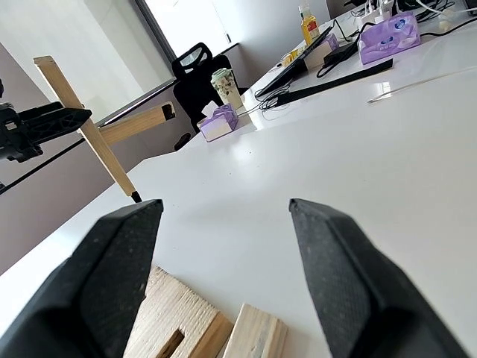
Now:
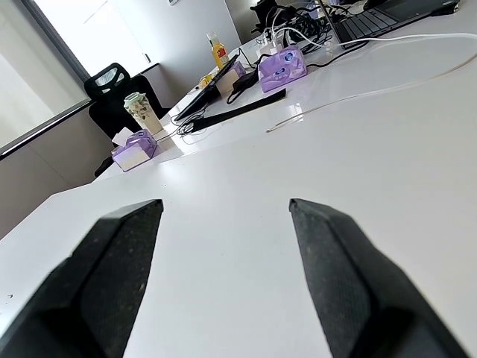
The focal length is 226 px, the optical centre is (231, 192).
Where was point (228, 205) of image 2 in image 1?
[322, 173]
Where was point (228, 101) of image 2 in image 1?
[318, 75]
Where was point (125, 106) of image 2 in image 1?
[212, 81]
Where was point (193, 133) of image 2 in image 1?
[275, 108]
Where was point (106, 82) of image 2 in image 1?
[191, 62]
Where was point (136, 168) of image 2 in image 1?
[219, 140]
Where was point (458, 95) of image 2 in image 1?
out of view
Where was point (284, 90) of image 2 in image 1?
[390, 61]
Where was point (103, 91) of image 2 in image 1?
[186, 71]
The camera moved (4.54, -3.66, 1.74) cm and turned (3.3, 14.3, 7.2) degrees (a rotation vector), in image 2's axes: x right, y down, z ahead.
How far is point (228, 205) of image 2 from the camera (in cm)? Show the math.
Match in image 1: (322, 173)
Lens distortion: small
With the camera's turn undone = (322, 173) rotated by (-3.3, -14.3, -7.2) degrees = (259, 180)
Disparity in x = 259 − 228 = 31 px
Pixels from centre = 259 − 231 = 28 px
Depth = (focal length × move right − pixels from centre × move ahead) / disparity = (226 × 4.54 − 28 × 1.74) / 31 = (1026.04 − 48.72) / 31 = 977.32 / 31 = 31.5 cm
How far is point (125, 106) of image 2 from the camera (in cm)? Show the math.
Match in image 1: (212, 81)
Lens distortion: small
With the camera's turn undone = (212, 81) rotated by (-3.3, -14.3, -7.2) degrees = (140, 97)
Disparity in x = 140 − 125 = 15 px
Pixels from centre = 140 − 231 = -91 px
Depth = (focal length × move right − pixels from centre × move ahead) / disparity = (226 × 4.54 − (-91) × 1.74) / 15 = (1026.04 − (-158.34)) / 15 = 1184.38 / 15 = 79.0 cm
